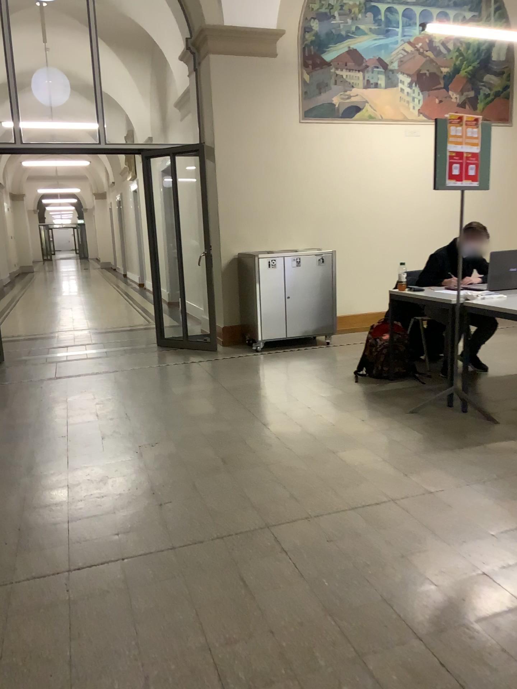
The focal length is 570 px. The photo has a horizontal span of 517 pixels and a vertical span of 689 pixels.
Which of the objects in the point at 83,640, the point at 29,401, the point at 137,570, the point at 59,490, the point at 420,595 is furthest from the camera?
the point at 29,401

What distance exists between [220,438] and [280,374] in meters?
1.55

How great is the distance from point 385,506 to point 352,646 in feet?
2.93

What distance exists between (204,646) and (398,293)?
3.41 m

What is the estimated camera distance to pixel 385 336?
4.61 m

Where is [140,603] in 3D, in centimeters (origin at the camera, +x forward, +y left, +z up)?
(193, 40, -90)

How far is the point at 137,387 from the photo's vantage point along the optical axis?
460cm

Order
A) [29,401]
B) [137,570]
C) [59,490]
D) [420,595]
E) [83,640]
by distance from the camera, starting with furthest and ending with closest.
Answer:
[29,401] > [59,490] > [137,570] > [420,595] > [83,640]

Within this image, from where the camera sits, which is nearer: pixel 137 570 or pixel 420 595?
pixel 420 595

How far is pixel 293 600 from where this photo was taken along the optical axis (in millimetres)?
1911

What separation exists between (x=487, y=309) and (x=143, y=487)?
2.35 metres

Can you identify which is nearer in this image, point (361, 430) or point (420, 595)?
point (420, 595)

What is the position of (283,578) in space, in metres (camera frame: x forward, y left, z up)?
(2.04, -0.09, -0.86)

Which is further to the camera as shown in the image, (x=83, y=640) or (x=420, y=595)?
(x=420, y=595)

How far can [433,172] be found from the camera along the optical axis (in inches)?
137

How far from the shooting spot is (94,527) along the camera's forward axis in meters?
2.45

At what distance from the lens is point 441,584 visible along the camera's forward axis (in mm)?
1953

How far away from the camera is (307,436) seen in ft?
11.2

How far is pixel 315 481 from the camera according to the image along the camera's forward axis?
2799 millimetres

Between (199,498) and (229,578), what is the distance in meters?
0.66

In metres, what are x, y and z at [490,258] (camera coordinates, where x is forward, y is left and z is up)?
(4.59, -1.87, 0.63)

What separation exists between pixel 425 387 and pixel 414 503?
1.88 meters

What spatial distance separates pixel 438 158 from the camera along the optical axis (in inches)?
136
